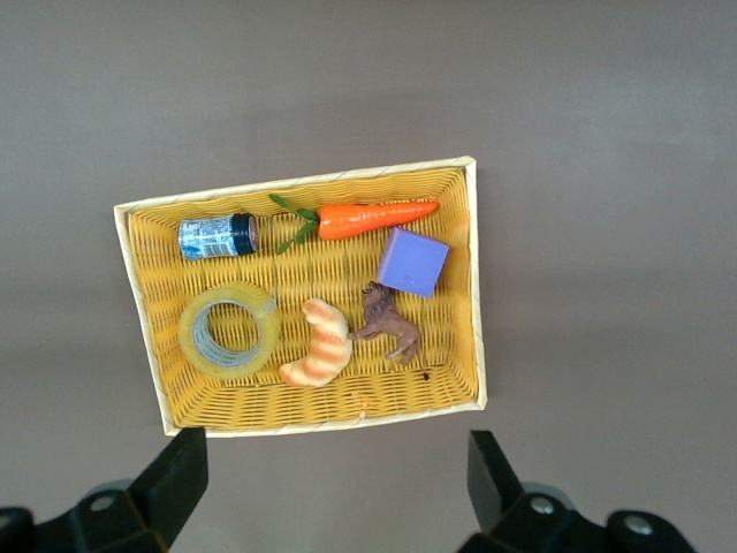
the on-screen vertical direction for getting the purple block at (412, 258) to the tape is down
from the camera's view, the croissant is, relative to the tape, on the right.
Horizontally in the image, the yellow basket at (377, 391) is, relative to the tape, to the right.
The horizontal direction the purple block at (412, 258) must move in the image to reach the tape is left.
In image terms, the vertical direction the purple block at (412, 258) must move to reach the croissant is down.
